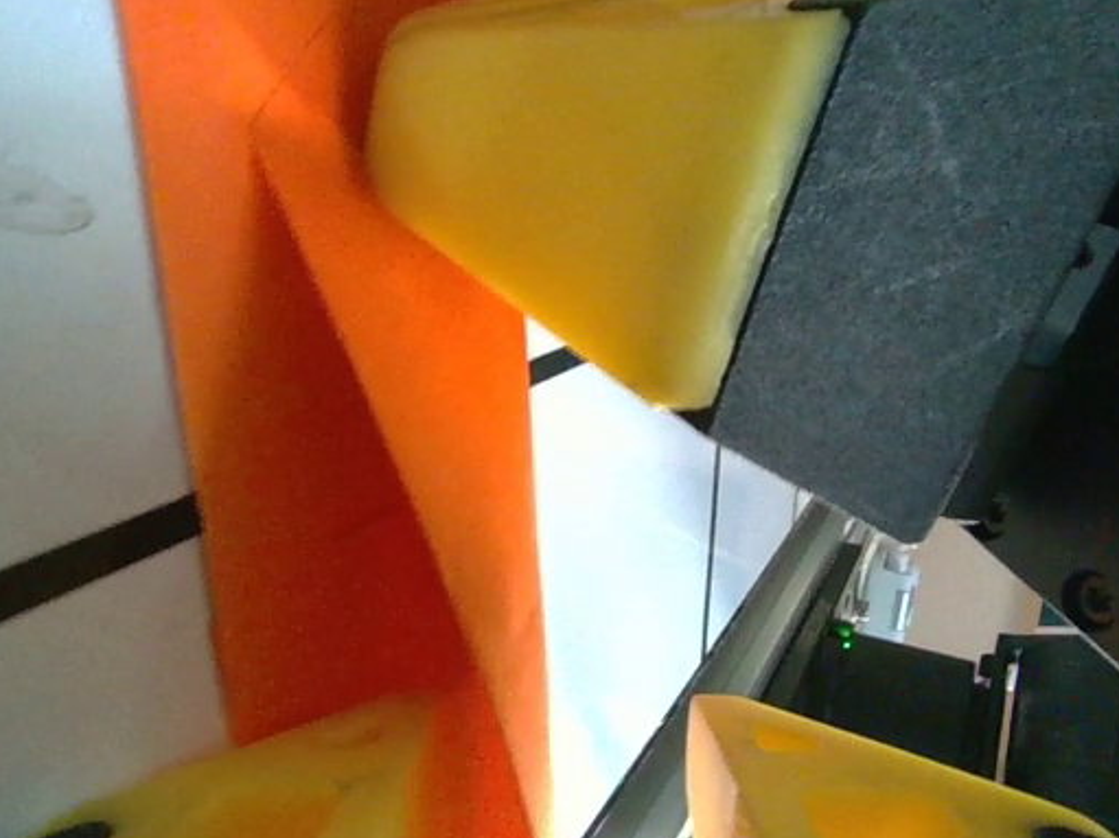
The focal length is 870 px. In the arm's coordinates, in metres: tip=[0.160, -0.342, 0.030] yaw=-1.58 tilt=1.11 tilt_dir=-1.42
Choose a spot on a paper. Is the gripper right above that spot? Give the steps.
Paper: pixel (358, 504)
Spot straight below the gripper: (451, 699)
Gap right in the image ≈ -0.004 m
Gap up in the image ≈ 0.025 m
Image right, in the arm's axes = (cos(yaw), sin(yaw)) = (cos(-1.58), sin(-1.58)) = (-0.009, -1.000)
Image up, in the arm's axes = (-sin(yaw), cos(yaw)) = (1.000, -0.009)
Move = gap right * image right + gap up * image up = -0.004 * (-0.009, -1.000) + 0.025 * (1.000, -0.009) = (0.025, 0.004) m
Target = tip + move = (0.160, -0.342) + (0.025, 0.004) = (0.185, -0.338) m
Distance to move = sqrt(0.025^2 + 0.004^2) = 0.025 m
Lined up (within 0.02 m)? 0.025 >= 0.02, so no
